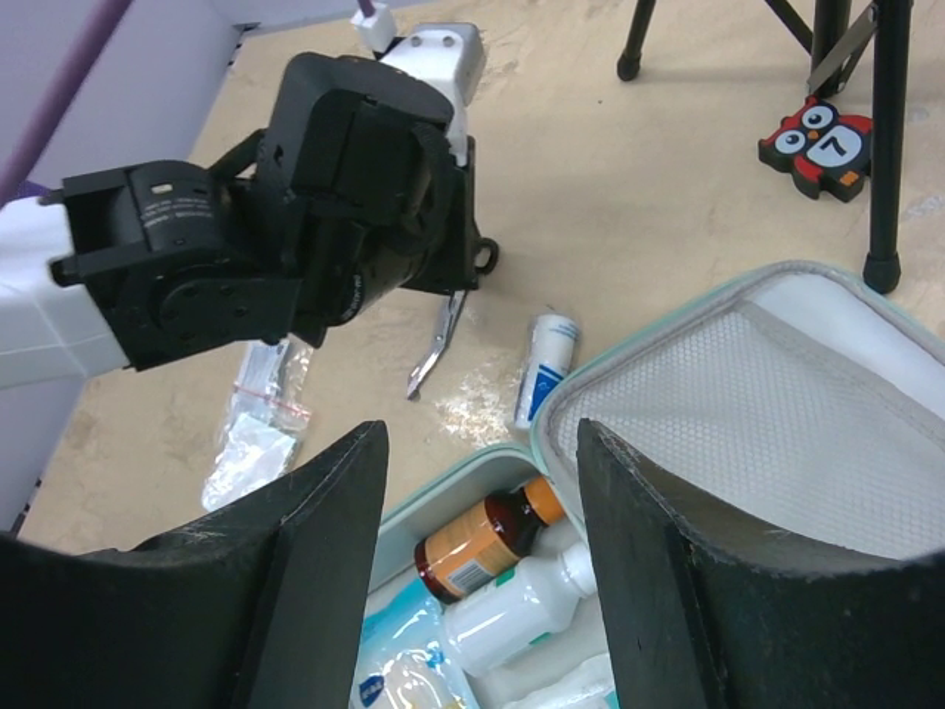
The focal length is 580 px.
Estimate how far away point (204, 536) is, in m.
0.07
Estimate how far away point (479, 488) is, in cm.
35.8
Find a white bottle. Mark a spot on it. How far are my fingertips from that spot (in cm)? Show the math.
Where the fingertips would meet: pixel (478, 433), depth ≈ 14.9 cm
White bottle: pixel (529, 604), depth ≈ 32.7 cm
Forward = object depth - fingertip depth = 32.7 - 14.9 = 17.8 cm
Right of the fingertips ≈ 2.7 cm
Down from the fingertips ≈ 11.8 cm
Straight-line distance = √(forward² + right² + down²) = √(17.8² + 2.7² + 11.8²) = 21.5 cm
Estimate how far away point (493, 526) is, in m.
0.35
